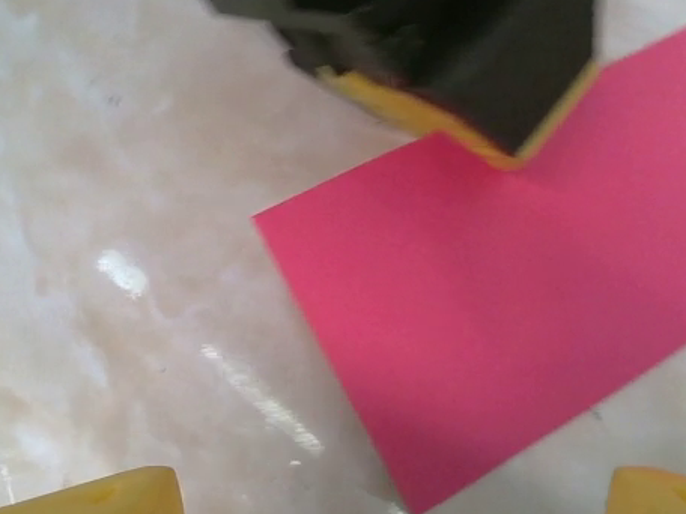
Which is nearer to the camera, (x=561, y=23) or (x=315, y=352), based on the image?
(x=561, y=23)

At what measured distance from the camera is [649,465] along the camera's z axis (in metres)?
0.165

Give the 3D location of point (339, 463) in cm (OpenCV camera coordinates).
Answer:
(-0.1, 5.8, 16.5)

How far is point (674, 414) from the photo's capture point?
170 mm

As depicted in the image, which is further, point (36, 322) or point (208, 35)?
point (208, 35)

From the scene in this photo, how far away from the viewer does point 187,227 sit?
188mm

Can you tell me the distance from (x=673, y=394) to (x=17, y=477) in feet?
0.621

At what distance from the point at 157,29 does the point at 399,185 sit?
0.334ft

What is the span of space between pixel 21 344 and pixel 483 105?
0.143 m

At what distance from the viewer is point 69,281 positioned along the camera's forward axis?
0.181m

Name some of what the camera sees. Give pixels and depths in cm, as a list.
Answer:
- sheet (557, 281): 18.4 cm

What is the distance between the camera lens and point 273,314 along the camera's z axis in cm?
17.9

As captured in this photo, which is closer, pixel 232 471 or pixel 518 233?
pixel 232 471

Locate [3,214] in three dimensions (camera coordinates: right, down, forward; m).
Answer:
(-0.103, -0.013, 0.188)

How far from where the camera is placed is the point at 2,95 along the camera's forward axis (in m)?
0.202

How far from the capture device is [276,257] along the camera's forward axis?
18.5 cm

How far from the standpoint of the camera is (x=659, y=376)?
17.4cm

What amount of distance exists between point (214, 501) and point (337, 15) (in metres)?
0.126
